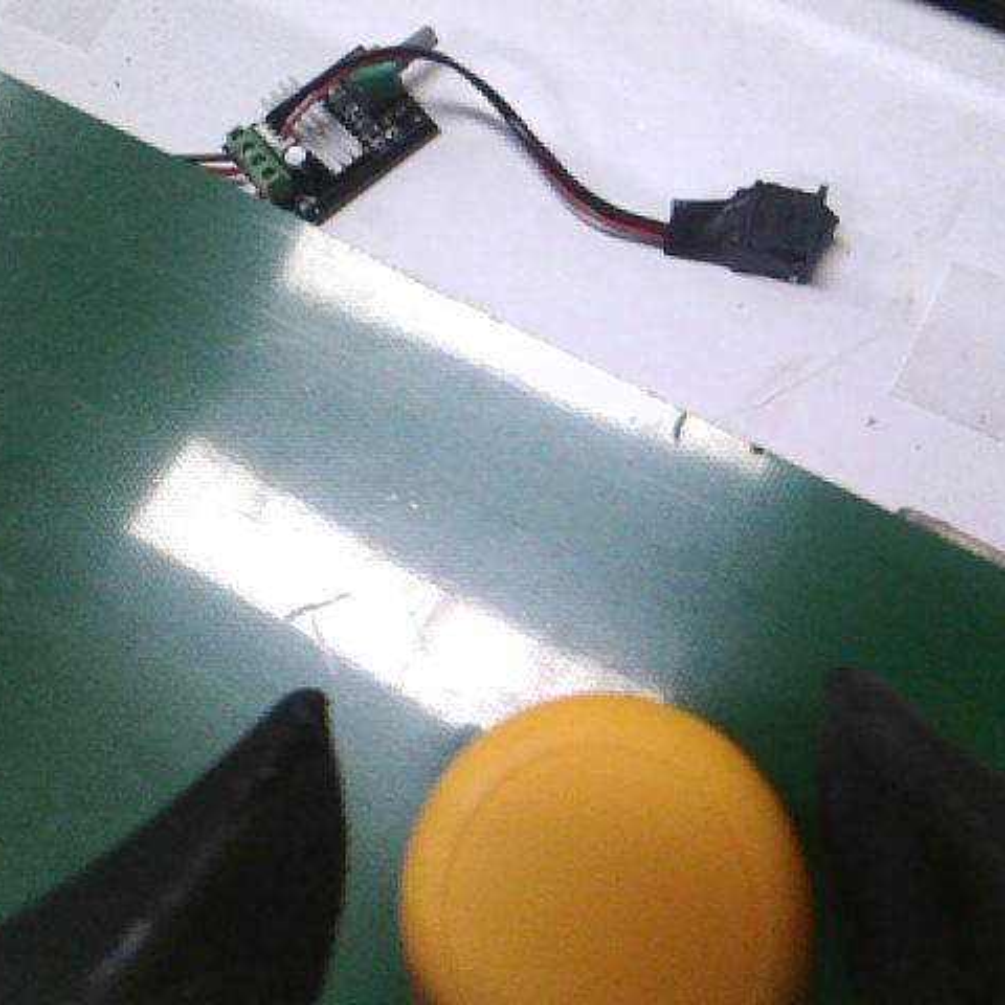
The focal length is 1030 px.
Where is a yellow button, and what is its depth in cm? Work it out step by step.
Pixel: (604, 857)
Edge pixels: (409, 850), (798, 850)
Size in pixels = 798 - 409 = 389 px
Real size ~ 4.3 cm
Depth = focal length * real size / size in pixels = 1030 * 4.3 / 389 = 11.4 cm
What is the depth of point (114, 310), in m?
0.20
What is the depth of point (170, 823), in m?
0.09
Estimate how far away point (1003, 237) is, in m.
0.27
